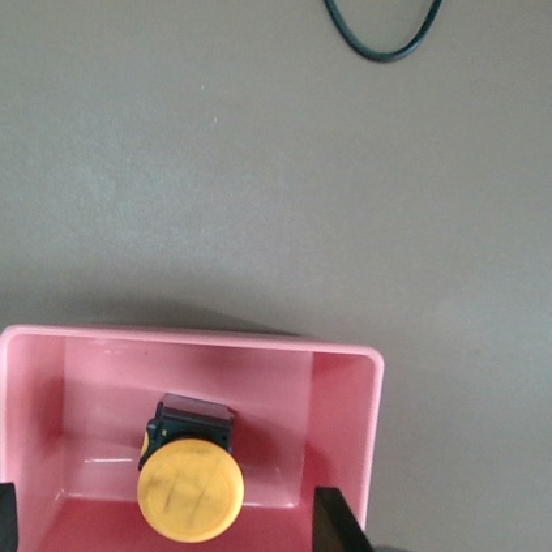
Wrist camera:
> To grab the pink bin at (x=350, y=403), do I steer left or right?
It's right for the pink bin at (x=350, y=403).
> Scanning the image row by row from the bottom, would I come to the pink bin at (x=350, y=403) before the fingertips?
Nope.
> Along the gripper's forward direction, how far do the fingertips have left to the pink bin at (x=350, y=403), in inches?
Around 2.0in to go.
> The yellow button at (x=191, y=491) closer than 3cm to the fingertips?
yep
